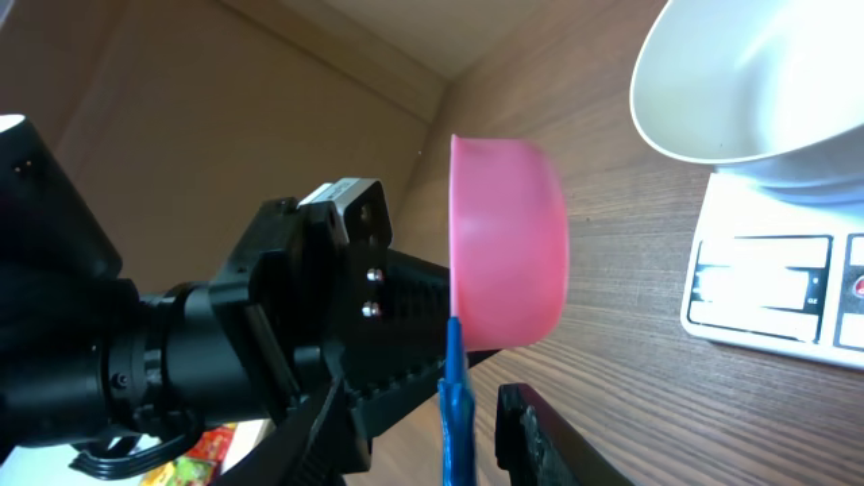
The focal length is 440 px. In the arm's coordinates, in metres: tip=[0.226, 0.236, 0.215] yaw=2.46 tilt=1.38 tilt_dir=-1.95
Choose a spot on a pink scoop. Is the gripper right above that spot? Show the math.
Pink scoop: at (508, 208)
Spot straight below the gripper: below the image
Error right in the image: about 0.021 m
Error up in the image: about 0.052 m
Image right, in the arm's axes = (cos(yaw), sin(yaw)) = (cos(2.46), sin(2.46)) = (-0.777, 0.630)
Image up, in the arm's axes = (-sin(yaw), cos(yaw)) = (-0.630, -0.777)
Move = error right * image right + error up * image up = 0.021 * (-0.777, 0.630) + 0.052 * (-0.630, -0.777) = (-0.049, -0.027) m
Target = tip + move = (0.226, 0.236) + (-0.049, -0.027) = (0.177, 0.209) m
Length of the move = sqrt((-0.049)^2 + (-0.027)^2) = 0.056 m
Lined up (within 0.02 m)? 0.056 >= 0.02, so no
